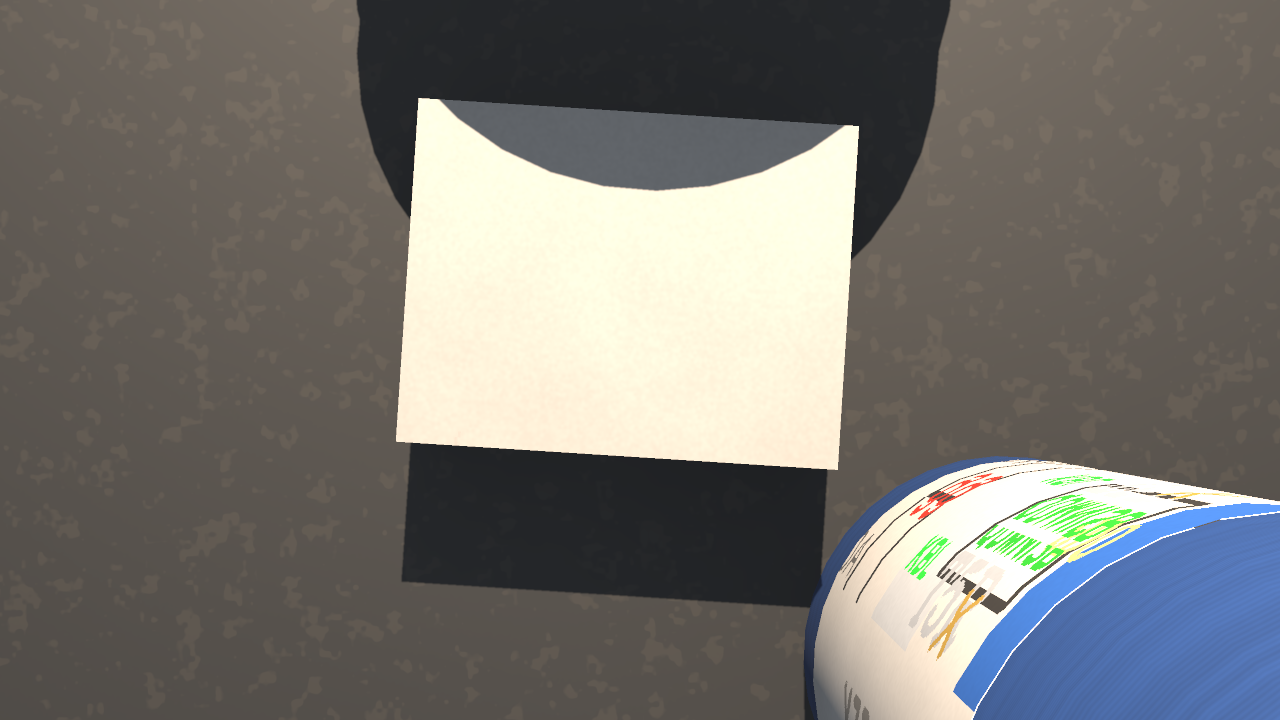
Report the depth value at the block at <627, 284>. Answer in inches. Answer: Around 9 in.
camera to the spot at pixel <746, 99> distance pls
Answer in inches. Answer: Around 10 in.
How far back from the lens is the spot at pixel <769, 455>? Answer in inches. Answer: Around 9 in.
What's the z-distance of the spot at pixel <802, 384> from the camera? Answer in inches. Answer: Around 9 in.
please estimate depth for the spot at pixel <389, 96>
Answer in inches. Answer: Around 10 in.
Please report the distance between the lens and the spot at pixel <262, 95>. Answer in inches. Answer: Around 10 in.
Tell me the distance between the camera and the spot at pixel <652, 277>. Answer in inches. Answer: Around 9 in.
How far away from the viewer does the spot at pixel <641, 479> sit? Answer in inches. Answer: Around 10 in.
